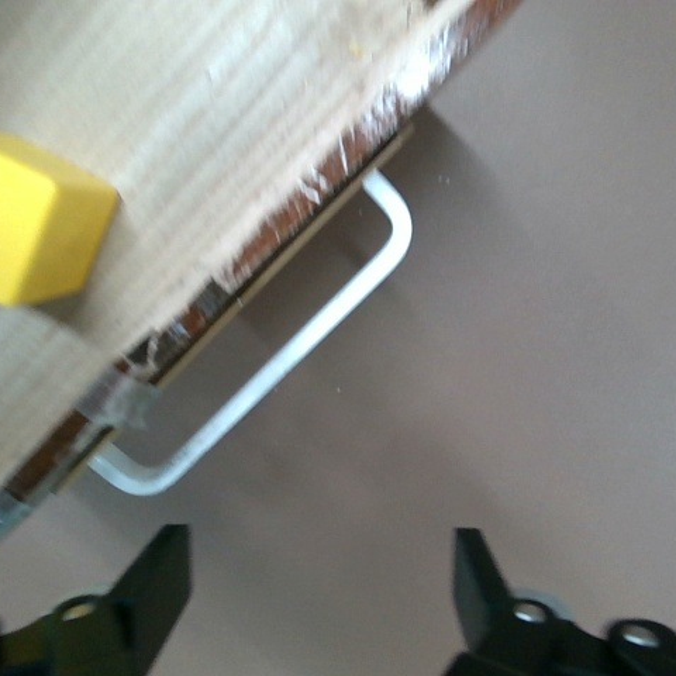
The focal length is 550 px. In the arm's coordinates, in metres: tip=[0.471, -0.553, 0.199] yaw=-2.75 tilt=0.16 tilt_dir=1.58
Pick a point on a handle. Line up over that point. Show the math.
Handle: pixel (282, 366)
Where the gripper would land: (358, 364)
Gap right in the picture ≈ -0.022 m
Gap up in the picture ≈ 0.039 m
Picture right, in the arm's axes = (cos(yaw), sin(yaw)) = (cos(-2.75), sin(-2.75)) = (-0.924, -0.382)
Picture up, in the arm's axes = (-sin(yaw), cos(yaw)) = (0.382, -0.924)
Move = gap right × picture right + gap up × picture up = -0.022 × (-0.924, -0.382) + 0.039 × (0.382, -0.924) = (0.035, -0.028) m
Goal = tip + move = (0.471, -0.553) + (0.035, -0.028) = (0.506, -0.581) m
Distance to move = √(0.035² + (-0.028)²) = 0.045 m
Lined up already (within 0.02 m)? 0.045 ≥ 0.02, so no
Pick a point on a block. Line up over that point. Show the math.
Block: pixel (6, 211)
Where the gripper would land: (358, 364)
Gap right in the picture ≈ -0.110 m
Gap up in the picture ≈ 0.102 m
Picture right, in the arm's axes = (cos(yaw), sin(yaw)) = (cos(-2.75), sin(-2.75)) = (-0.924, -0.382)
Picture up, in the arm's axes = (-sin(yaw), cos(yaw)) = (0.382, -0.924)
Move = gap right × picture right + gap up × picture up = -0.110 × (-0.924, -0.382) + 0.102 × (0.382, -0.924) = (0.141, -0.052) m
Goal = tip + move = (0.471, -0.553) + (0.141, -0.052) = (0.612, -0.605) m
Distance to move = √(0.141² + (-0.052)²) = 0.150 m
Lined up already (within 0.02 m)? 0.150 ≥ 0.02, so no
